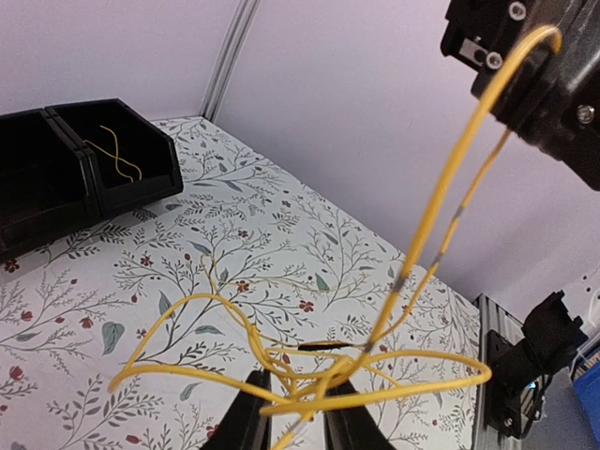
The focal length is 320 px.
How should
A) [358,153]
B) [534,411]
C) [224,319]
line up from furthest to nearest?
1. [358,153]
2. [534,411]
3. [224,319]

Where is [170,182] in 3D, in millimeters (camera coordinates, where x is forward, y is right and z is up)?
(366, -154, 47)

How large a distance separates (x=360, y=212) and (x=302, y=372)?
1.336 feet

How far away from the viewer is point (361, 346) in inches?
13.02

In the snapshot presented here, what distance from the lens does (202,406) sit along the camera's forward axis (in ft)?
0.698

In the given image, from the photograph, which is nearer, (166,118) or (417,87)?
(417,87)

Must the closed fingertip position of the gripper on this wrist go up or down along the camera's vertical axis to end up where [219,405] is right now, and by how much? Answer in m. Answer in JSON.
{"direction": "down", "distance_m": 0.094}

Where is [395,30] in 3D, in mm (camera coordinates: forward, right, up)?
(488, 176, 343)

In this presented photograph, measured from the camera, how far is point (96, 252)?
0.279 metres

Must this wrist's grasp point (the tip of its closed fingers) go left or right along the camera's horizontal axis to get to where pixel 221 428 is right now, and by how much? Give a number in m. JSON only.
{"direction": "left", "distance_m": 0.018}

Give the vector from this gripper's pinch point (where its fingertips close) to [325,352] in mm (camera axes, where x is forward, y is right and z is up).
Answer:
(212, 29, -82)

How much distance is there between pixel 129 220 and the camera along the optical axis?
0.337 metres

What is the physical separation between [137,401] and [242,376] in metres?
0.092

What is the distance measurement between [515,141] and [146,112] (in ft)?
2.285

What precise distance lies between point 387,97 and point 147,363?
54.4cm

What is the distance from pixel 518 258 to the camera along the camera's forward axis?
511 mm

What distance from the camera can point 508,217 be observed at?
1.641ft

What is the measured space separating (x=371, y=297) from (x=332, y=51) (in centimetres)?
45.4

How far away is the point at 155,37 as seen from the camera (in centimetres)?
47.2

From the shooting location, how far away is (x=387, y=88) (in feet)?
1.743

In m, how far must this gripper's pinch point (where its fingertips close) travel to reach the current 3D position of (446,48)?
0.153

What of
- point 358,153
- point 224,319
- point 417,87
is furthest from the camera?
point 358,153

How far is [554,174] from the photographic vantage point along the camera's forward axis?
0.436 metres

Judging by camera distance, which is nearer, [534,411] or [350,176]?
[534,411]

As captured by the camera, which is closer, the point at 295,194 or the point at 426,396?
the point at 426,396

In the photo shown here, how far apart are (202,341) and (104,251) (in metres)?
0.139

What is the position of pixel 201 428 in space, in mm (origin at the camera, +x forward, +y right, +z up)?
(197, -72, -155)
